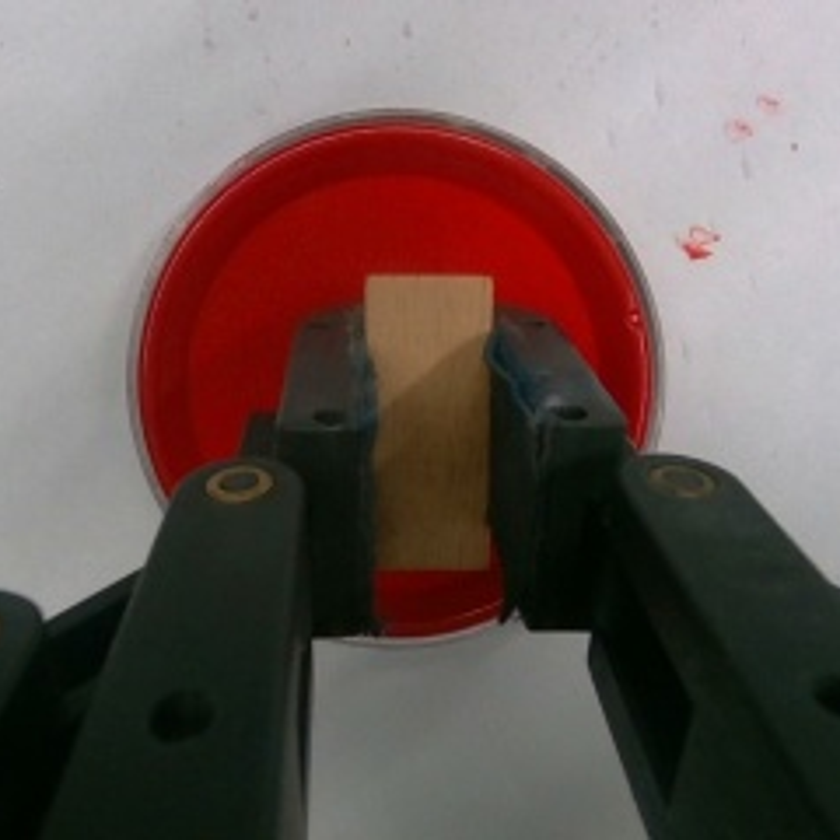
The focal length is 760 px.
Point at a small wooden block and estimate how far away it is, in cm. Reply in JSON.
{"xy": [428, 309], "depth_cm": 9.5}
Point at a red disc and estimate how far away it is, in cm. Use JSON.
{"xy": [393, 194], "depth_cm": 11.1}
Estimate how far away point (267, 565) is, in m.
0.065
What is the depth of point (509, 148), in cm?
10.6
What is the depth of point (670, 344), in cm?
12.2
